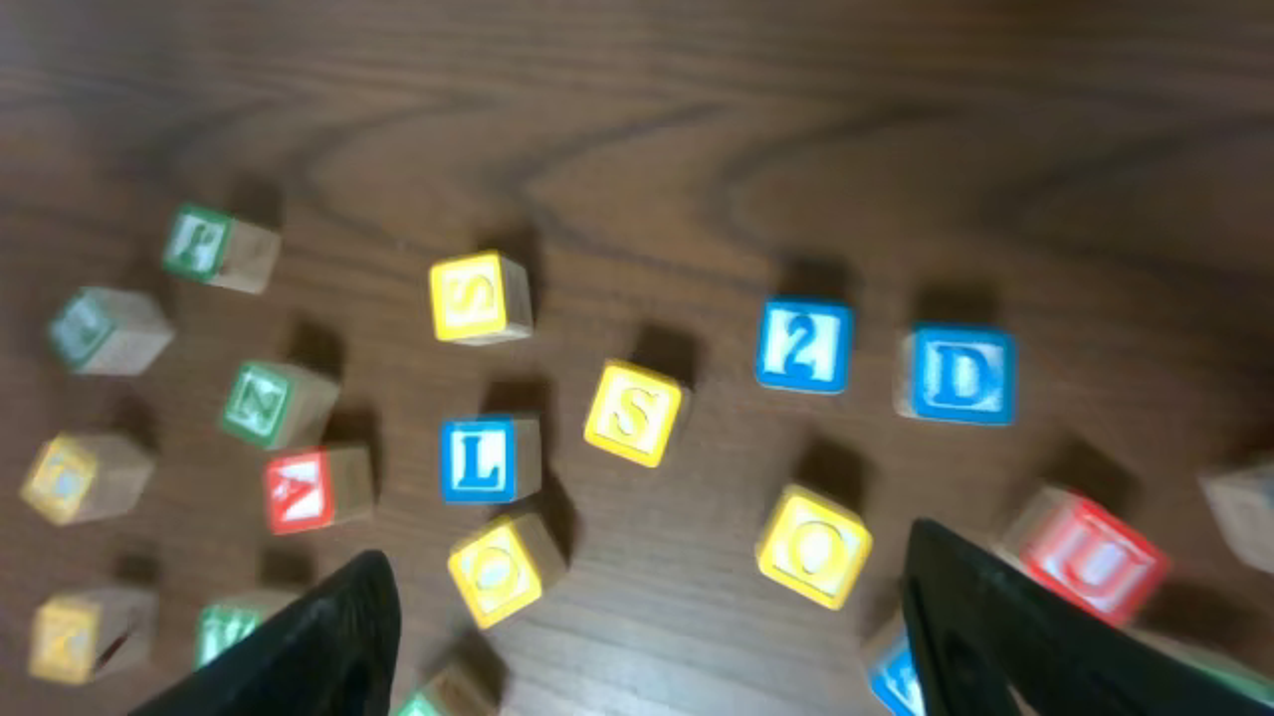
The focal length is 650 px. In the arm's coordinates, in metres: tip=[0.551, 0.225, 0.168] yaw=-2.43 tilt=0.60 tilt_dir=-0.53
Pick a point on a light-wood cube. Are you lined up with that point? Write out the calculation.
Light-wood cube: pixel (90, 470)
Going straight down, the gripper lands at: (722, 497)
Offset right in the picture ~ -0.283 m
Offset up in the picture ~ 0.007 m
Picture right, in the arm's axes = (cos(yaw), sin(yaw)) = (cos(-2.43), sin(-2.43)) = (-0.757, -0.653)
Picture up, in the arm's axes = (-sin(yaw), cos(yaw)) = (0.653, -0.757)
Move = offset right * picture right + offset up * picture up = -0.283 * (-0.757, -0.653) + 0.007 * (0.653, -0.757) = (0.219, 0.179) m
Target = tip + move = (0.551, 0.225) + (0.219, 0.179) = (0.770, 0.404) m
Distance to move = sqrt(0.219**2 + 0.179**2) = 0.283 m
Lined up (within 0.02 m)? 0.283 >= 0.02, so no
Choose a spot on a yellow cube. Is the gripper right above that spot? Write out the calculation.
Yellow cube: pixel (817, 537)
Going straight down, the gripper lands at: (722, 497)
Offset right in the picture ~ 0.034 m
Offset up in the picture ~ -0.011 m
Picture right, in the arm's axes = (cos(yaw), sin(yaw)) = (cos(-2.43), sin(-2.43)) = (-0.757, -0.653)
Picture up, in the arm's axes = (-sin(yaw), cos(yaw)) = (0.653, -0.757)
Move = offset right * picture right + offset up * picture up = 0.034 * (-0.757, -0.653) + (-0.011) * (0.653, -0.757) = (-0.033, -0.014) m
Target = tip + move = (0.551, 0.225) + (-0.033, -0.014) = (0.518, 0.211) m
Distance to move = sqrt((-0.033)**2 + (-0.014)**2) = 0.036 m
Lined up (within 0.02 m)? 0.036 >= 0.02, so no
